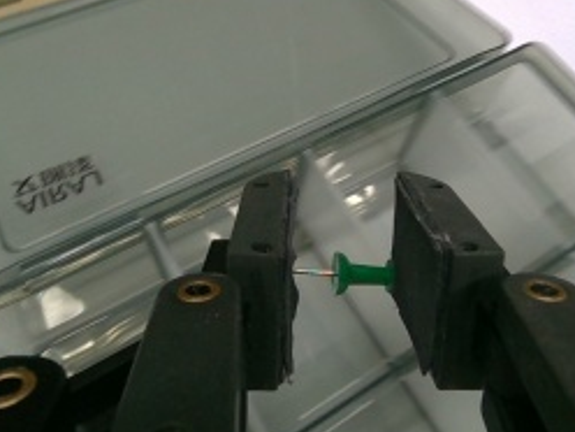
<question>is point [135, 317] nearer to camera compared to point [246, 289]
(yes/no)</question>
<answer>No</answer>
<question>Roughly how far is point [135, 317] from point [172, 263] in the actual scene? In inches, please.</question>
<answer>1.6</answer>
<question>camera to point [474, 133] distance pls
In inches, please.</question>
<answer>5.9</answer>
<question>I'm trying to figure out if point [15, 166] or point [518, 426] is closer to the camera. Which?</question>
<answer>point [518, 426]</answer>
